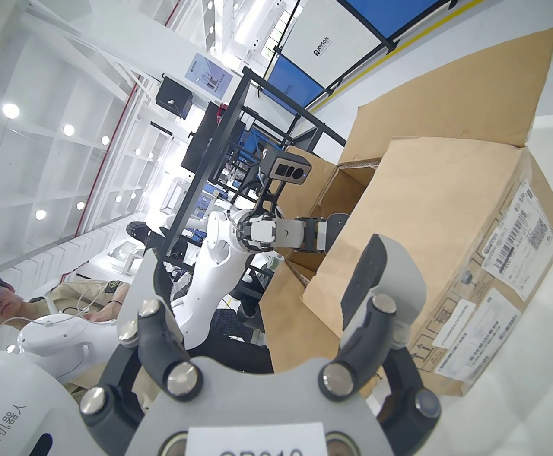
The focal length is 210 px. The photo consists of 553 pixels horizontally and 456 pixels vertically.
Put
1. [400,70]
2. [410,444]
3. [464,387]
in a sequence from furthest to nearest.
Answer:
[400,70] → [464,387] → [410,444]

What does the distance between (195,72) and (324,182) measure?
4.154m

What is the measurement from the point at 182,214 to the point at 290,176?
0.629m

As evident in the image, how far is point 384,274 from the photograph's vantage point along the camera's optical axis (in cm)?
7.7

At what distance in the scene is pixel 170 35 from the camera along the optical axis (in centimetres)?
318.0

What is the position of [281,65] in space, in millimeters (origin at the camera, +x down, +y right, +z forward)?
(-2524, 210, 3121)

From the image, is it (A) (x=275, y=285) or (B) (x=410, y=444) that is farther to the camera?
(A) (x=275, y=285)

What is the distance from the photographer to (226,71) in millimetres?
3454

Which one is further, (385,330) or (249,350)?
(249,350)

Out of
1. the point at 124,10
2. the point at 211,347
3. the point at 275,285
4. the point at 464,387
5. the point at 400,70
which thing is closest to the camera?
the point at 464,387

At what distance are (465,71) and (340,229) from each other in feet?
0.760

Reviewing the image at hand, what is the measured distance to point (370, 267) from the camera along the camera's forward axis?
0.085 meters

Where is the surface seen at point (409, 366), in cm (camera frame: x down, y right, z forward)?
(4.8, 4.8, 6.8)

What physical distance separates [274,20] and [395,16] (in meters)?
3.102

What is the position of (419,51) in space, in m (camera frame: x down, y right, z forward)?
(-1.591, 1.369, 1.690)

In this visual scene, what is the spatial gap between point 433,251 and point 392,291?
0.147 metres

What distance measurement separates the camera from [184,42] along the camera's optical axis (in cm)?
324.9

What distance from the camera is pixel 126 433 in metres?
0.051

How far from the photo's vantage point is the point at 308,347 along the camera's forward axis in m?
0.269

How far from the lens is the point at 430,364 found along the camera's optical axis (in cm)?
18.7

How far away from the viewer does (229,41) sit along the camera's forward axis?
174.95 inches

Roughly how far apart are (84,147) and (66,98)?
1.026 metres

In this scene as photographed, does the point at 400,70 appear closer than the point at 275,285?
No
